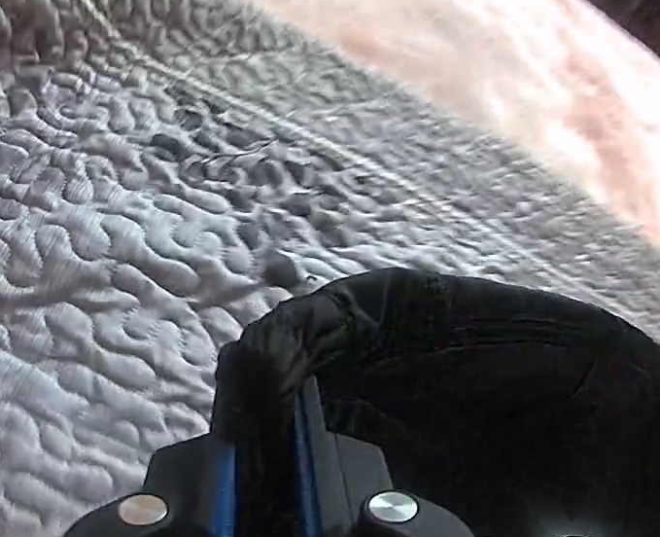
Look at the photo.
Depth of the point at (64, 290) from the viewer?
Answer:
28.2 cm, roughly.
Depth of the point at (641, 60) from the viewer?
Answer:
127.5 cm, roughly.
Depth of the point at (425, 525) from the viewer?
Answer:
7.6 cm, roughly.
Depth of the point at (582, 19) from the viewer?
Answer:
117.3 cm, roughly.
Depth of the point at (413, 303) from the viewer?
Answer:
14.3 cm, roughly.
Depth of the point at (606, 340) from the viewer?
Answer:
16.5 cm, roughly.
